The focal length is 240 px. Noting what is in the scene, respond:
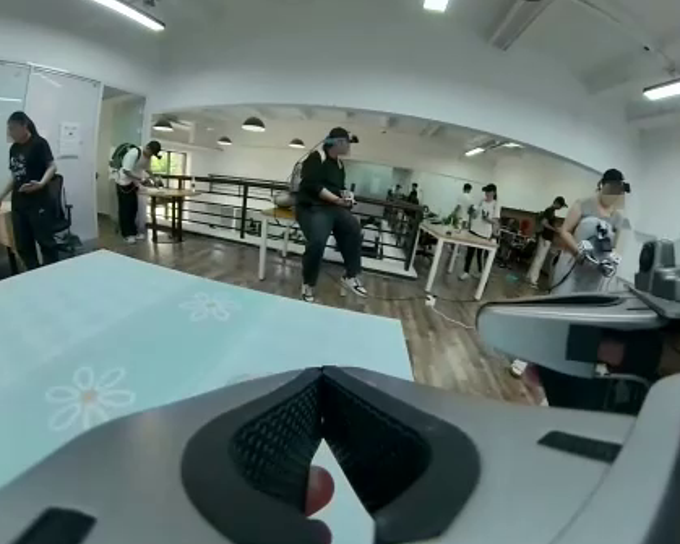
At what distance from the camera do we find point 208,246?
2.983 metres

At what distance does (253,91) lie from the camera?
99.17 inches

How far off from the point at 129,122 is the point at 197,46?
1.552m

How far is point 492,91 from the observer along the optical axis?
7.490ft

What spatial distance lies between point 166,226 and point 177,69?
2.425 m

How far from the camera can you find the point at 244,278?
7.605ft

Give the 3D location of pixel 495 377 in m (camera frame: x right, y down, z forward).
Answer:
(1.126, 0.767, 1.582)

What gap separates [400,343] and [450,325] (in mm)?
1867

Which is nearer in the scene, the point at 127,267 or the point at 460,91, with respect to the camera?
the point at 127,267

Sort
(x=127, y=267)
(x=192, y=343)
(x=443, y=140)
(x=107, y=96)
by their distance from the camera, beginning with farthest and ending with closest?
1. (x=443, y=140)
2. (x=107, y=96)
3. (x=127, y=267)
4. (x=192, y=343)

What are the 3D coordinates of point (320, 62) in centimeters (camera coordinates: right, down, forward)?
(-18.0, -249.8, 234.2)

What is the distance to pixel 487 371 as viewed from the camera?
5.398ft

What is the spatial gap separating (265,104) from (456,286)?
349.3 centimetres

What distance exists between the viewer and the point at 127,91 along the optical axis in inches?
82.07

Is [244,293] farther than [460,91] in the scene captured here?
No

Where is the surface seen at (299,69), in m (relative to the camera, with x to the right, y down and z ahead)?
(-0.444, -2.457, 2.385)

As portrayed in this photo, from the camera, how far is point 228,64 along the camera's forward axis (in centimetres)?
238.8

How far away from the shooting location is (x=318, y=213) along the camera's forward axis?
78.44 inches

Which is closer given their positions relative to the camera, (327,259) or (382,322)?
(382,322)

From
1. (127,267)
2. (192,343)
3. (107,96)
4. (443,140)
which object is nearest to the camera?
(192,343)

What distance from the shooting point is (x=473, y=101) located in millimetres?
2359

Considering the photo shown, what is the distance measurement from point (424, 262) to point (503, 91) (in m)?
2.746

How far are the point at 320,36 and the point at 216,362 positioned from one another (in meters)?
3.492
